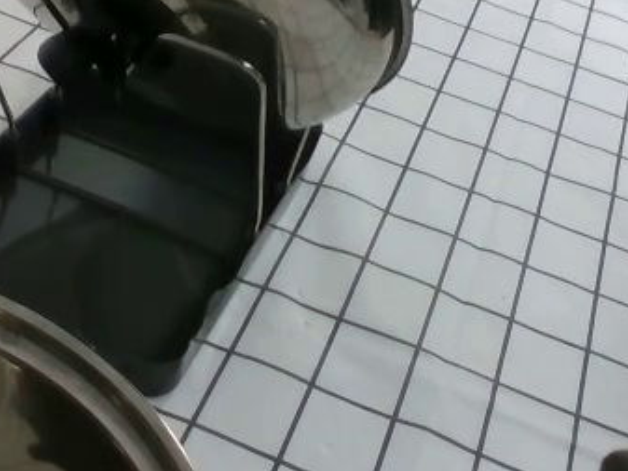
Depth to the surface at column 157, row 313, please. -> Approx. 50.9 cm.
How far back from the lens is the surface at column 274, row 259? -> Approx. 56.2 cm.
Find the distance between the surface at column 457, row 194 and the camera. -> Approx. 63.9 cm.
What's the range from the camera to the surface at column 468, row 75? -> Approx. 74.2 cm.
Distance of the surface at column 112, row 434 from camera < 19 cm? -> No.
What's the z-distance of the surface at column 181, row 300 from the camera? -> Approx. 51.9 cm.
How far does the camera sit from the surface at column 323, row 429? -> Approx. 48.7 cm.
